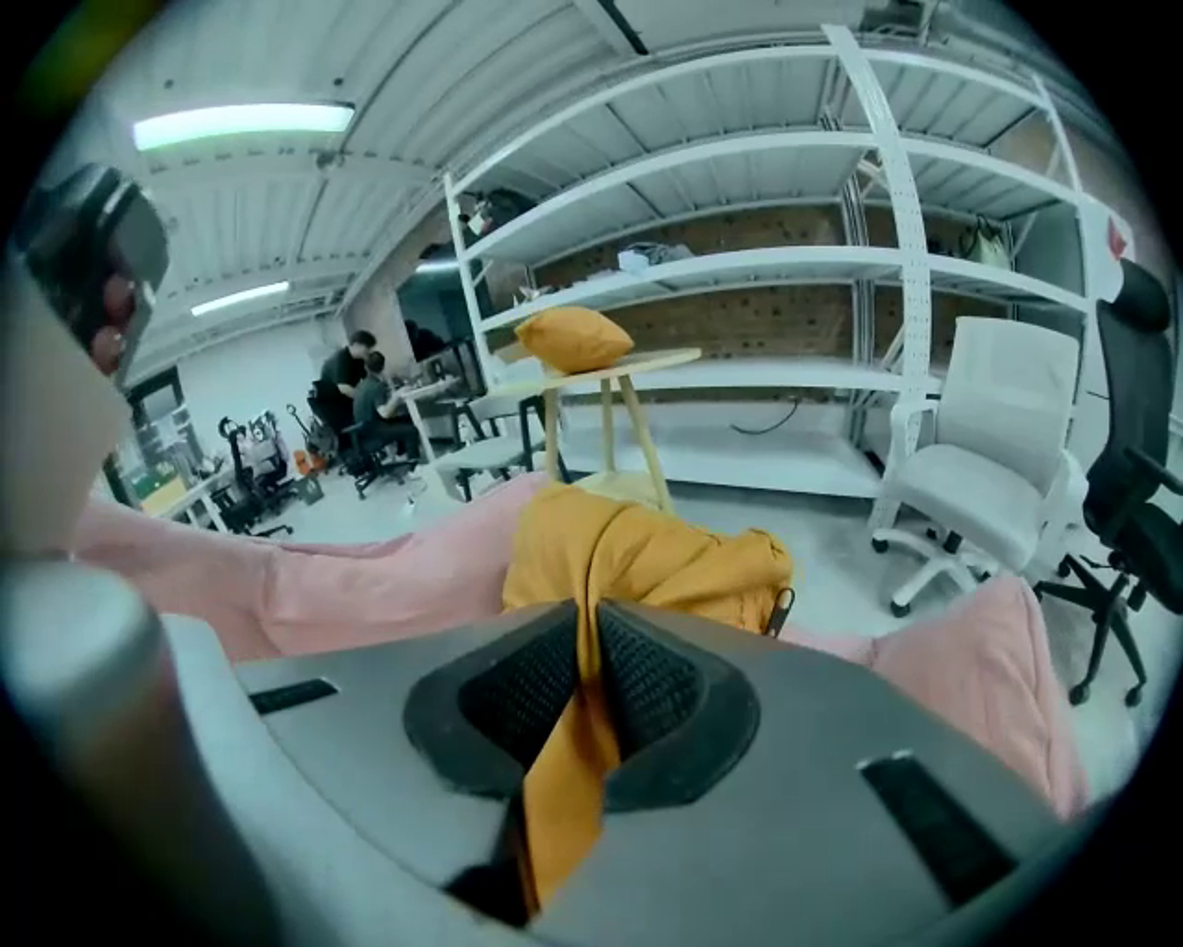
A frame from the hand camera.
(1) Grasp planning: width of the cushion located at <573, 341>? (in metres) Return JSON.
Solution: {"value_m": 0.116}
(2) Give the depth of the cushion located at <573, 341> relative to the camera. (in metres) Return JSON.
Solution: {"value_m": 0.451}
